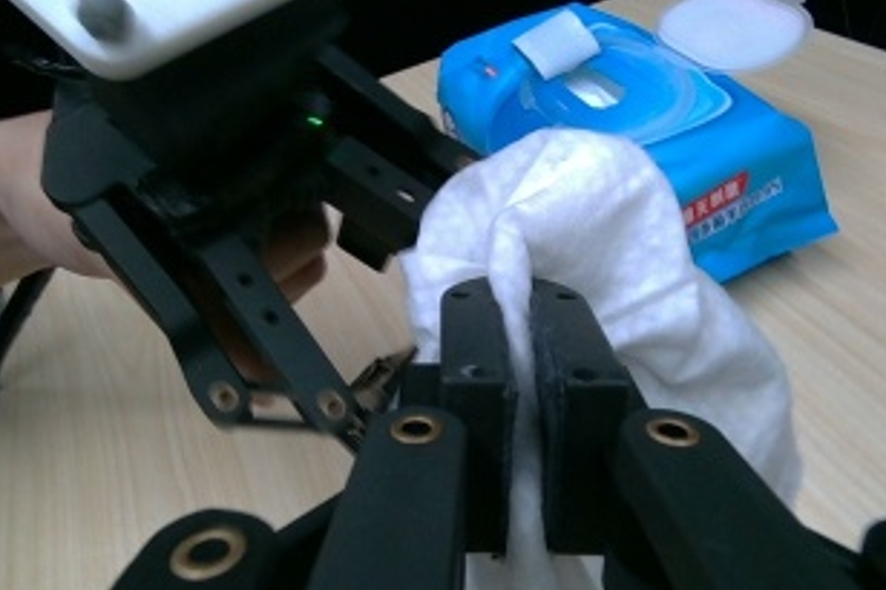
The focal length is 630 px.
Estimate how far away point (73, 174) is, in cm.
13.4
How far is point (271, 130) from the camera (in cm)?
14.7
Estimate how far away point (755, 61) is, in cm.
33.1
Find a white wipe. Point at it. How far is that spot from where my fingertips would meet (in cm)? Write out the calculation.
Where the fingertips would meet: pixel (494, 318), depth ≈ 11.2 cm
White wipe: pixel (559, 44), depth ≈ 36.3 cm
Forward = object depth - fingertip depth = 36.3 - 11.2 = 25.1 cm
Right of the fingertips ≈ 5.8 cm
Down from the fingertips ≈ -14.4 cm
Total distance = √(forward² + right² + down²) = √(25.1² + 5.8² + (-14.4)²) = 29.5 cm
